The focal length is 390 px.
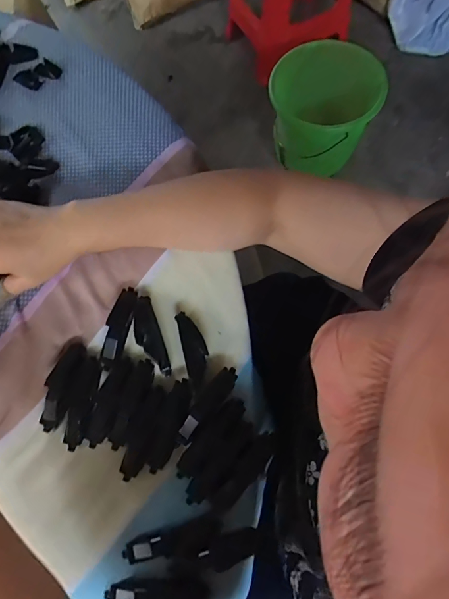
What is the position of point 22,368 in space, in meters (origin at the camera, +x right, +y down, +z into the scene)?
(-0.197, 0.068, 0.378)

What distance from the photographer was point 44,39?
1.745 feet

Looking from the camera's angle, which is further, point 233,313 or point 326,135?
point 326,135

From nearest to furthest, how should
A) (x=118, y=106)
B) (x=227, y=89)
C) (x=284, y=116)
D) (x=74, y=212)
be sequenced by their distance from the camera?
(x=74, y=212) < (x=118, y=106) < (x=284, y=116) < (x=227, y=89)

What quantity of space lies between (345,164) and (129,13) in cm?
116.2

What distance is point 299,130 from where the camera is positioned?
45.02 inches

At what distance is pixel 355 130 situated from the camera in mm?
1102

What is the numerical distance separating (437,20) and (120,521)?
81.00 inches

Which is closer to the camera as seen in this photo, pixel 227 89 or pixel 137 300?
pixel 137 300

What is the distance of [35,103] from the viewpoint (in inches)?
19.41

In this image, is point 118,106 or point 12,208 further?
point 118,106

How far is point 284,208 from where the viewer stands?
0.36m

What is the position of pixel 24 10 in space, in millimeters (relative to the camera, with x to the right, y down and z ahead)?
(-430, -620, 829)

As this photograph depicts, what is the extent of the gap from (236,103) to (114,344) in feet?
3.99

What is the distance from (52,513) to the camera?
32.5 centimetres

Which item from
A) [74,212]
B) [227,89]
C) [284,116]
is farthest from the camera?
[227,89]

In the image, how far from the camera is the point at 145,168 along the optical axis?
0.44 metres

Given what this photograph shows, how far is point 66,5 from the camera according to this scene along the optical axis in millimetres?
1827

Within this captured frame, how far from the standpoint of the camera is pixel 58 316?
387mm

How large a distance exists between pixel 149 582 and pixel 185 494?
0.07 meters

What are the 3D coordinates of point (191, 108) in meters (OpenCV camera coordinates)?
(-0.127, -0.742, 1.504)

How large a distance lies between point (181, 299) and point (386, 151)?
1.29 meters

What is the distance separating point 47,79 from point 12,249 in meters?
0.29
